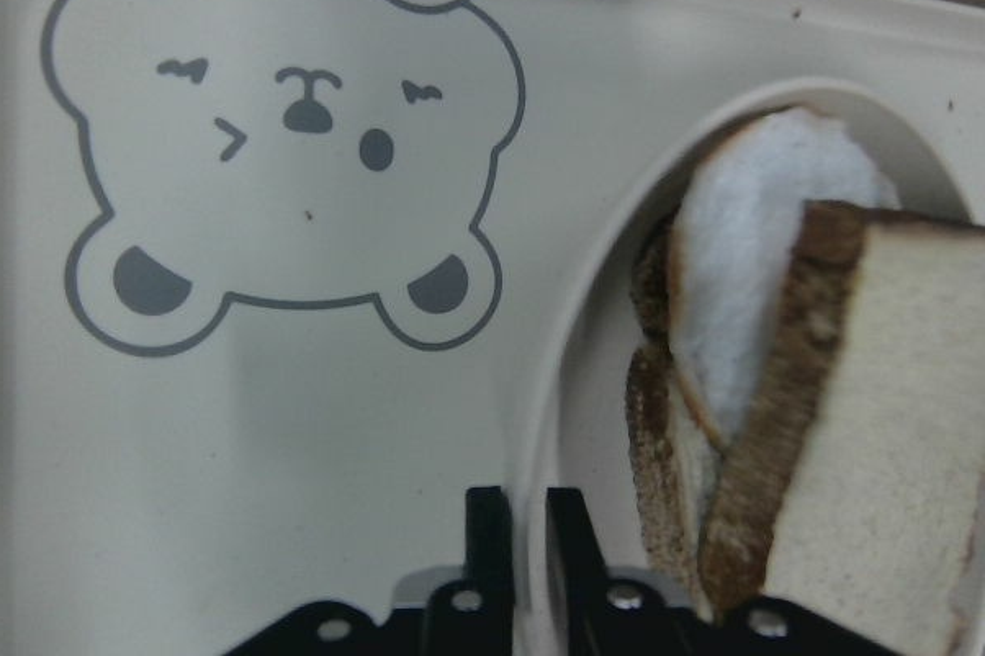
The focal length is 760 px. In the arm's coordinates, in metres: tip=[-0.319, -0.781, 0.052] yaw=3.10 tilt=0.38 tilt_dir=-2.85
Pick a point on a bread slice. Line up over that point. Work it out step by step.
Bread slice: pixel (845, 507)
Spot straight below the gripper: (449, 481)
Error right in the picture ≈ 0.075 m
Error up in the picture ≈ 0.001 m
Picture right, in the arm's axes = (cos(yaw), sin(yaw)) = (cos(3.10), sin(3.10)) = (-0.999, 0.042)
Picture up, in the arm's axes = (-sin(yaw), cos(yaw)) = (-0.042, -0.999)
Move = error right × picture right + error up × picture up = 0.075 × (-0.999, 0.042) + 0.001 × (-0.042, -0.999) = (-0.075, 0.002) m
New position = tip + move = (-0.319, -0.781) + (-0.075, 0.002) = (-0.394, -0.779) m
Length of the move = √((-0.075)² + 0.002²) = 0.075 m
Lined up before moving (within 0.02 m)? 0.075 ≥ 0.02, so no
